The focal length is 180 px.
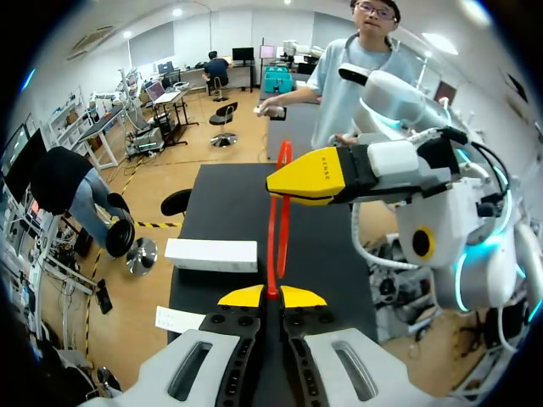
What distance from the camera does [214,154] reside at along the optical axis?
2.17 m

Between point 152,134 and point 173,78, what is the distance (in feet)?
9.75

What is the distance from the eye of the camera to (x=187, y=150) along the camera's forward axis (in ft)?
7.24

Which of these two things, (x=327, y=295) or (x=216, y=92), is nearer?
(x=327, y=295)

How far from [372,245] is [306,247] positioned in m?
0.96

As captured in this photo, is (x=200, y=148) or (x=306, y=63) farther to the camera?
(x=306, y=63)

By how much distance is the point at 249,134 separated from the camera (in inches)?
97.93

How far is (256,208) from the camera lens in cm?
71.2

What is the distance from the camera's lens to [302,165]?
107mm

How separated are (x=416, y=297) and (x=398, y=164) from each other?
153.7cm

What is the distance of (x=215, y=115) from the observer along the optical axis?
196.7 centimetres

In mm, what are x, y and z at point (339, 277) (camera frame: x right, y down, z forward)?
(219, 232, 560)

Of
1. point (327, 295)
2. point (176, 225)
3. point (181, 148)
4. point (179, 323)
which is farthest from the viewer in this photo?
point (181, 148)

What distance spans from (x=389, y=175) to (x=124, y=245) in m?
1.48

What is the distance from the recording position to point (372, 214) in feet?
5.69

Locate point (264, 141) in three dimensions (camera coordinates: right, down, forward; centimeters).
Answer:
(-16.0, -96.2, 238.1)

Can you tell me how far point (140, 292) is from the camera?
1.08 meters

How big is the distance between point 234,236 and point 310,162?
0.57 metres

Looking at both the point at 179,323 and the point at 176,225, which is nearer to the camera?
the point at 179,323

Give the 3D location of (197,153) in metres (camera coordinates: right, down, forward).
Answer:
(-1.053, -0.755, 2.172)

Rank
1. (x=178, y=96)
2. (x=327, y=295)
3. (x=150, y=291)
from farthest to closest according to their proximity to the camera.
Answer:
(x=178, y=96) > (x=150, y=291) > (x=327, y=295)

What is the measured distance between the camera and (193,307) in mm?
466

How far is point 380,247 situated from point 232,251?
1215mm
